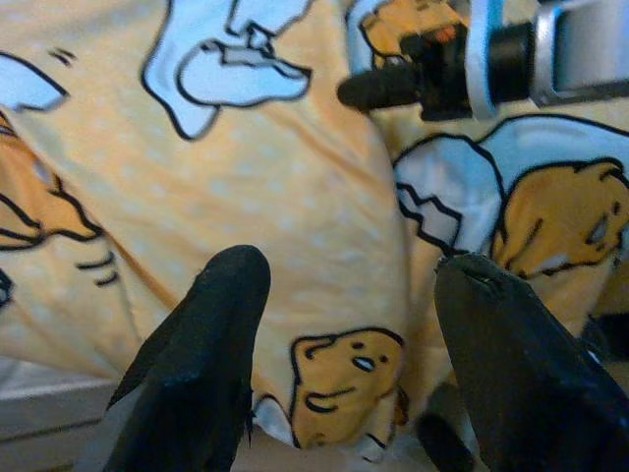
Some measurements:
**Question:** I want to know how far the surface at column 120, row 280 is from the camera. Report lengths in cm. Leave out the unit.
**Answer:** 29.7

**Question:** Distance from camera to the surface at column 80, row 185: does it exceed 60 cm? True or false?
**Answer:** False.

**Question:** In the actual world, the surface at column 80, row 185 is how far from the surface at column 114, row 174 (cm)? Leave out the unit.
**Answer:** 2.8

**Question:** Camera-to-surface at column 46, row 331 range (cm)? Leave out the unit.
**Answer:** 29.3

